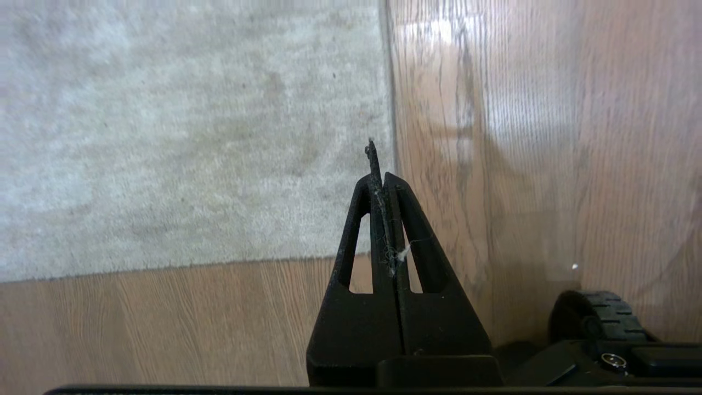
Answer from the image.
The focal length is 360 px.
Is pixel 616,100 less than 100 centimeters out from the lens? Return a boolean.
=> True
Pixel 53,239 and pixel 616,100: distance (centimeters)? Leave out the unit.
=> 91.3
Which has the lower depth value, pixel 166,358 or pixel 530,143?
=> pixel 530,143
Estimate the distance that separates pixel 245,21 and pixel 10,117. In centimeters, please. Leave out the unit.
=> 40.0
Pixel 53,239: less than 30 centimeters from camera? Return a boolean.
=> False
What's the distance to pixel 402,80 from the camera position (centimeters)? Leave out the unit.
=> 51.9
